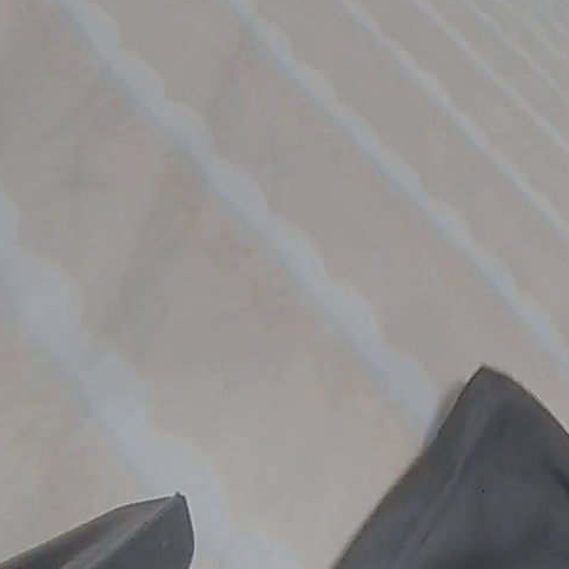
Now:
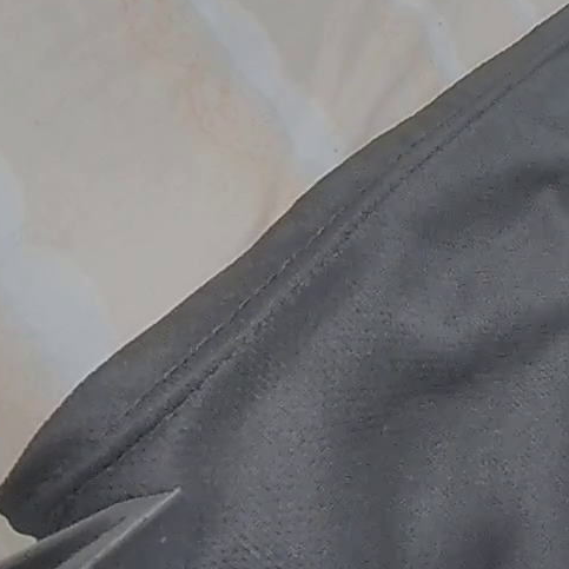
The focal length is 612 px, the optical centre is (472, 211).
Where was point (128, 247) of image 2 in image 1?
out of view
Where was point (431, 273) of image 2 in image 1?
out of view
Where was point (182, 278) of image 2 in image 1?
out of view
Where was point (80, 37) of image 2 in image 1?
out of view
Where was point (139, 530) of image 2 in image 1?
on the gripper
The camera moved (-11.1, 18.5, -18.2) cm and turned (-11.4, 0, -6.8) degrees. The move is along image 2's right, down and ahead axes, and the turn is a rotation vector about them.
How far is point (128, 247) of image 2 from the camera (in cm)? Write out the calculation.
Match in image 1: out of view, so can't triangulate
Depth ~ 11.6 cm
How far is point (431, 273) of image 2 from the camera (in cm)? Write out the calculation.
Match in image 1: out of view, so can't triangulate
Depth ~ 15.7 cm
